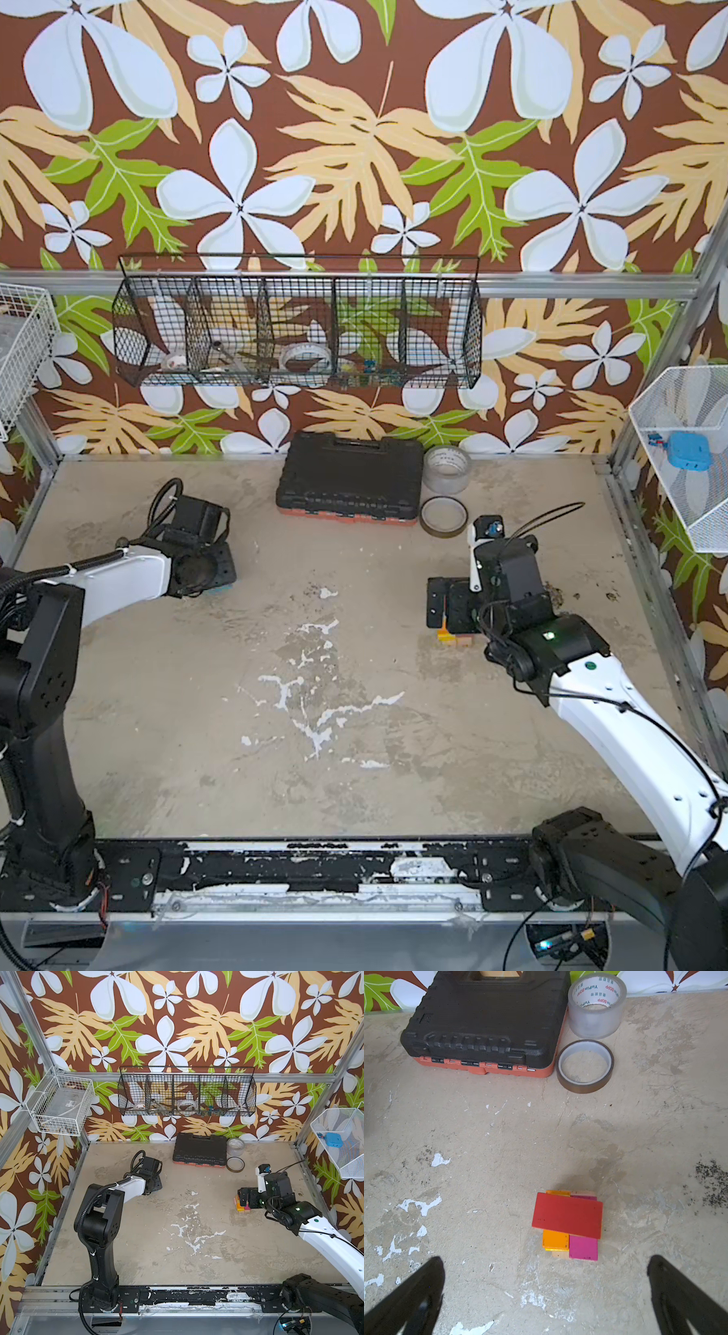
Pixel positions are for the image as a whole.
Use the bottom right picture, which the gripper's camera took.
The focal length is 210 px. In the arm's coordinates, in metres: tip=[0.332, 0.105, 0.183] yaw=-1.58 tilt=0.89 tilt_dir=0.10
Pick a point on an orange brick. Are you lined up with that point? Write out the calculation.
Orange brick: at (555, 1239)
Where the gripper would land, going straight down: (563, 1256)
Gap right in the picture ≈ -0.005 m
Gap up in the picture ≈ 0.016 m
Picture right, in the arm's axes = (cos(yaw), sin(yaw)) = (cos(-1.58), sin(-1.58)) = (-0.009, -1.000)
Picture up, in the arm's axes = (-sin(yaw), cos(yaw)) = (1.000, -0.009)
Move = gap right · picture right + gap up · picture up = -0.005 · (-0.009, -1.000) + 0.016 · (1.000, -0.009) = (0.016, 0.005) m
New position = tip + move = (0.332, 0.105) + (0.016, 0.005) = (0.348, 0.110) m
Length of the move = √(0.016² + 0.005²) = 0.017 m
Lined up (within 0.02 m)? 0.017 < 0.02, so yes
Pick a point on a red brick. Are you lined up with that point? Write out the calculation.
Red brick: at (565, 1210)
Where the gripper would land, going straight down: (563, 1256)
Gap right in the picture ≈ 0.009 m
Gap up in the picture ≈ 0.037 m
Picture right, in the arm's axes = (cos(yaw), sin(yaw)) = (cos(-1.58), sin(-1.58)) = (-0.009, -1.000)
Picture up, in the arm's axes = (-sin(yaw), cos(yaw)) = (1.000, -0.009)
Move = gap right · picture right + gap up · picture up = 0.009 · (-0.009, -1.000) + 0.037 · (1.000, -0.009) = (0.037, -0.009) m
New position = tip + move = (0.332, 0.105) + (0.037, -0.009) = (0.369, 0.096) m
Length of the move = √(0.037² + (-0.009)²) = 0.038 m
Lined up (within 0.02 m)? 0.038 ≥ 0.02, so no
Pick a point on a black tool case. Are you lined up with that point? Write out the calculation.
Black tool case: at (487, 1024)
Where the gripper would land, going straight down: (563, 1256)
Gap right in the picture ≈ -0.102 m
Gap up in the picture ≈ 0.314 m
Picture right, in the arm's axes = (cos(yaw), sin(yaw)) = (cos(-1.58), sin(-1.58)) = (-0.009, -1.000)
Picture up, in the arm's axes = (-sin(yaw), cos(yaw)) = (1.000, -0.009)
Move = gap right · picture right + gap up · picture up = -0.102 · (-0.009, -1.000) + 0.314 · (1.000, -0.009) = (0.315, 0.099) m
New position = tip + move = (0.332, 0.105) + (0.315, 0.099) = (0.647, 0.204) m
Length of the move = √(0.315² + 0.099²) = 0.330 m
Lined up (within 0.02 m)? 0.330 ≥ 0.02, so no
